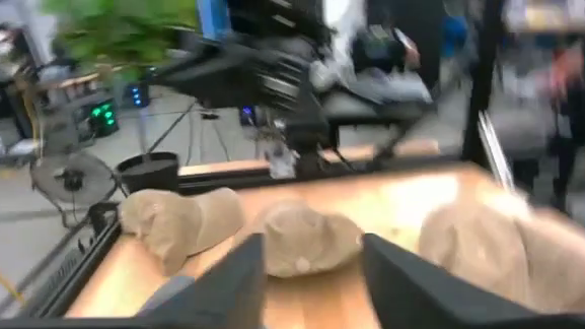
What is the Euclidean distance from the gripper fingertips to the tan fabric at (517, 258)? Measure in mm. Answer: Around 437 mm to the tan fabric at (517, 258).
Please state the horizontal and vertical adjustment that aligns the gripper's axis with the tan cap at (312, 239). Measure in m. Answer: It's 0.030 m right and 0.137 m down in the gripper's frame.
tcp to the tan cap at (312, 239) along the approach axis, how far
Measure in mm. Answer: About 249 mm along the axis.
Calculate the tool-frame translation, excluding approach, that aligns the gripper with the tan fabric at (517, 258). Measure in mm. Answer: It's 298 mm right and 175 mm down.
